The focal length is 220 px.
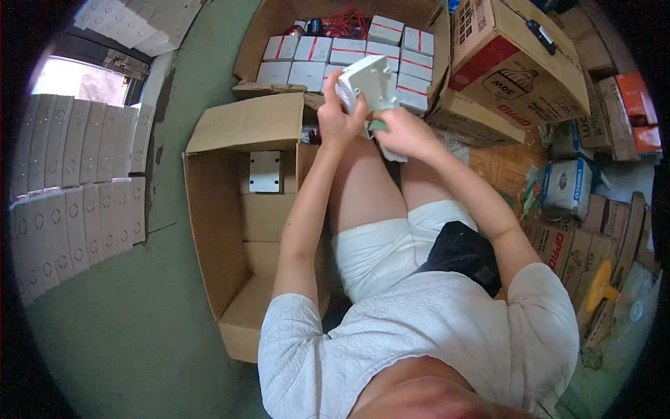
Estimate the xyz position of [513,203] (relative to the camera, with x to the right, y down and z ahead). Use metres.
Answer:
(1.046, -0.056, 1.001)

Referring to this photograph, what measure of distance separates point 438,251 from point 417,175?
21.2 centimetres

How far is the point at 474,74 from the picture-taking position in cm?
44.3

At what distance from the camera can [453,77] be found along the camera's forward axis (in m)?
0.483

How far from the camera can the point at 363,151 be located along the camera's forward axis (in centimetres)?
45.9

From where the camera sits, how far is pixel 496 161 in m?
0.946

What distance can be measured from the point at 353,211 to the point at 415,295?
0.828ft

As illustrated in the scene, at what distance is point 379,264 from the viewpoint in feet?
1.436

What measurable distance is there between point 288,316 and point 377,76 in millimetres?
449

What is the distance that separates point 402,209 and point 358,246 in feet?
0.482

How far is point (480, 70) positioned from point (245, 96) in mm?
688

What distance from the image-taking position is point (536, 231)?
1.004 metres

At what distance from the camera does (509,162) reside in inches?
37.24

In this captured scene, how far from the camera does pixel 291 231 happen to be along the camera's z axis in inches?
14.65

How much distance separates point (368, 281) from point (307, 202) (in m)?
0.206

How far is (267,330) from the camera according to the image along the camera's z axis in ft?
0.793

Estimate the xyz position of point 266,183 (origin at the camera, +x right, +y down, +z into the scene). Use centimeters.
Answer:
(-24.3, -9.5, 67.0)

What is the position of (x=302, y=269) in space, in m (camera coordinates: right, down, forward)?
(-0.065, 0.097, 0.355)
